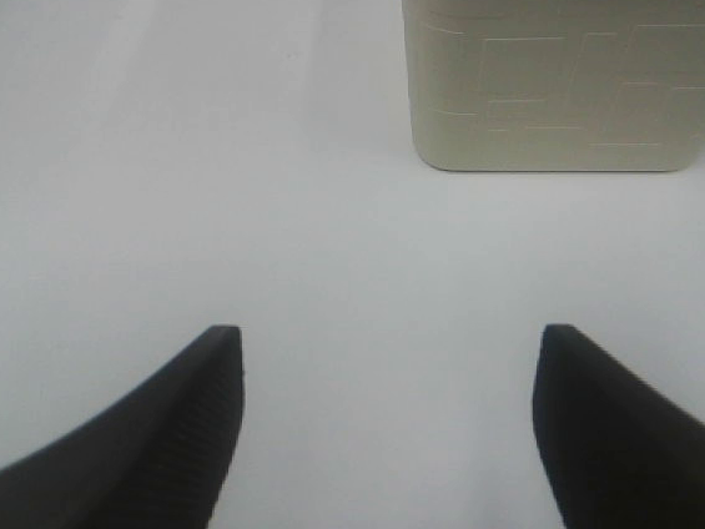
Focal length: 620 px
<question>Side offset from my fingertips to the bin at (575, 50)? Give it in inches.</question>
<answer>Right: 4.2 inches.</answer>
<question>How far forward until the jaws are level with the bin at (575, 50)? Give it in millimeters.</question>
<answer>245 millimeters.</answer>
